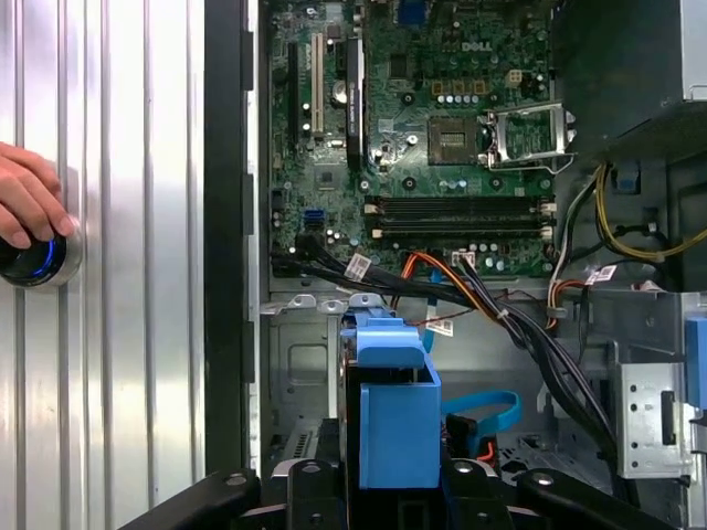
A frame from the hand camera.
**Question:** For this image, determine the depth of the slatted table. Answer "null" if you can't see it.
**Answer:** 39.7cm

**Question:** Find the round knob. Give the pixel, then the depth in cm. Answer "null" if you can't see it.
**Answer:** x=40, y=260, 36.2cm

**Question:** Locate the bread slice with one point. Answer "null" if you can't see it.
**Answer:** null

